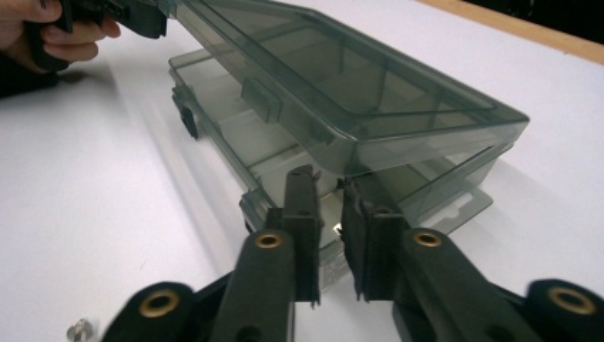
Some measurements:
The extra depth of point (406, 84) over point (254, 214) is seven centimetres.
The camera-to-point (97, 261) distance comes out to sixteen centimetres.
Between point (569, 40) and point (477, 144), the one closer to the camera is point (477, 144).
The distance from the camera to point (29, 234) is eighteen centimetres.
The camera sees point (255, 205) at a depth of thirteen centimetres.
